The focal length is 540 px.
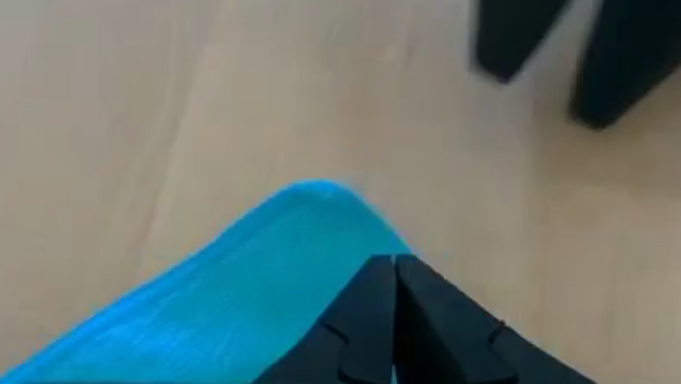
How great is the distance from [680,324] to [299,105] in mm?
112

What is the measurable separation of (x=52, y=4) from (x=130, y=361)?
10.6 centimetres

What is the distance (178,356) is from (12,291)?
44 millimetres

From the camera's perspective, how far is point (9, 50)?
150mm

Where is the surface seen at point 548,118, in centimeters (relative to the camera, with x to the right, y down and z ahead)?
(5.8, -2.0, 15.0)

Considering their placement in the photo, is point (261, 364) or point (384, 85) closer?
point (261, 364)

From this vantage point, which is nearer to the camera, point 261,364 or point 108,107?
point 261,364

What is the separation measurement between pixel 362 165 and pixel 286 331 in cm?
4.7

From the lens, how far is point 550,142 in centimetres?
14.7

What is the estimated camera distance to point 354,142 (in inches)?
5.70

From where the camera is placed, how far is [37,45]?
0.495ft

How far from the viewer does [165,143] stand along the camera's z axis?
14.2 cm

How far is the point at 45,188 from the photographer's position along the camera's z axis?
0.137m

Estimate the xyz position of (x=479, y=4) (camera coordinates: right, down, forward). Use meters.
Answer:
(0.035, -0.047, 0.135)

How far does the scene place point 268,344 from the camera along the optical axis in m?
0.125

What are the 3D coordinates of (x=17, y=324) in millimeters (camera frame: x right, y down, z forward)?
(-76, 31, 126)

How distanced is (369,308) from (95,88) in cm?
10.9

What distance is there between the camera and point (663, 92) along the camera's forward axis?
6.10 inches

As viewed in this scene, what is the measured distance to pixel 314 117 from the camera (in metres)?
0.147

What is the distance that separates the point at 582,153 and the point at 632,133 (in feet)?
0.055

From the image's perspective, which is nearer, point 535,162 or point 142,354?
point 142,354
